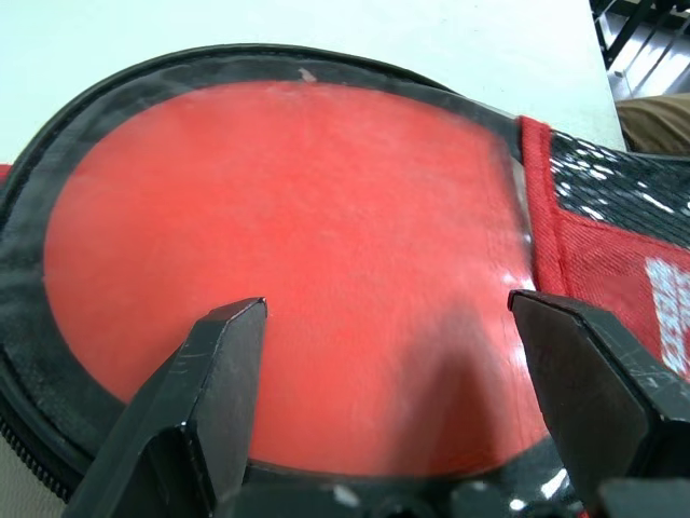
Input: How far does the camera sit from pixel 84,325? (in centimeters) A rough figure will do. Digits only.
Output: 10
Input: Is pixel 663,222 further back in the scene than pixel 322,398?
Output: Yep.
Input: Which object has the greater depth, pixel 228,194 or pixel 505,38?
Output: pixel 505,38
